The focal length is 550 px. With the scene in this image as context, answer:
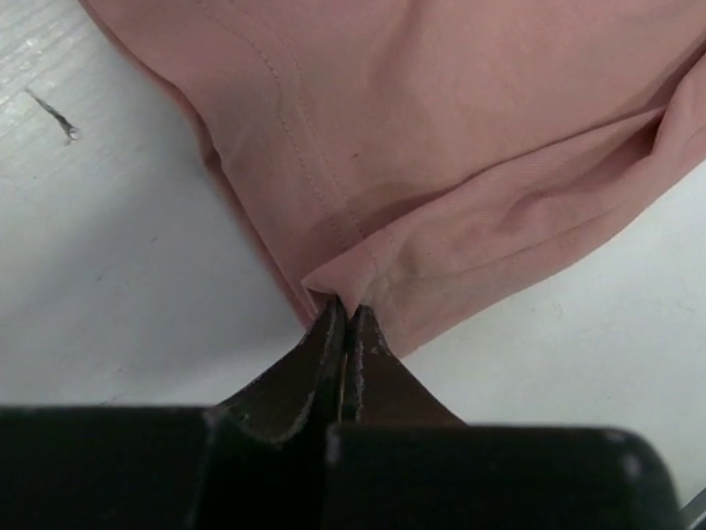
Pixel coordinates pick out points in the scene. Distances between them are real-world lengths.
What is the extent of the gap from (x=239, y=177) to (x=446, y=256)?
0.065 metres

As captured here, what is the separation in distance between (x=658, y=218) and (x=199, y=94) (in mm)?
169

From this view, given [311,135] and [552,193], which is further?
[552,193]

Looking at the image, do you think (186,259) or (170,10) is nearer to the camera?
(170,10)

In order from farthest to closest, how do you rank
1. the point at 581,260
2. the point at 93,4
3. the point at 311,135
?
the point at 581,260
the point at 311,135
the point at 93,4

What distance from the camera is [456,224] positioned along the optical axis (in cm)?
16.8

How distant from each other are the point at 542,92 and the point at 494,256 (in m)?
0.053

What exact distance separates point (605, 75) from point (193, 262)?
0.138 metres

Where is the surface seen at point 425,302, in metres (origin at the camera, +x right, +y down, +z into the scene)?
(0.023, 0.012, 0.175)

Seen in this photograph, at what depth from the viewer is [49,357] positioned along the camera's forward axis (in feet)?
0.484

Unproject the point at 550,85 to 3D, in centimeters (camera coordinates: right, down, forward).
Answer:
(6.1, -5.5, 16.5)

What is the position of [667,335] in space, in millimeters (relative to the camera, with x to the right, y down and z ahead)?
(133, 30, 226)

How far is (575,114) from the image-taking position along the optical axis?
0.562 feet

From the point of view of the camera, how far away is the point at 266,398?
0.277ft

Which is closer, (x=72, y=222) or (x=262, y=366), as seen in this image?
(x=72, y=222)

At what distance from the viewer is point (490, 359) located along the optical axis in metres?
0.198

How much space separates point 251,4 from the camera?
13.1 centimetres

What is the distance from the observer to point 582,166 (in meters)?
0.177

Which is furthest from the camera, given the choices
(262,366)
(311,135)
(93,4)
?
(262,366)

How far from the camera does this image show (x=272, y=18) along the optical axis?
13.4cm

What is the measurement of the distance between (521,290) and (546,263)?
0.042 ft

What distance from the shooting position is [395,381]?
92 mm

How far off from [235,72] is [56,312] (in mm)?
77
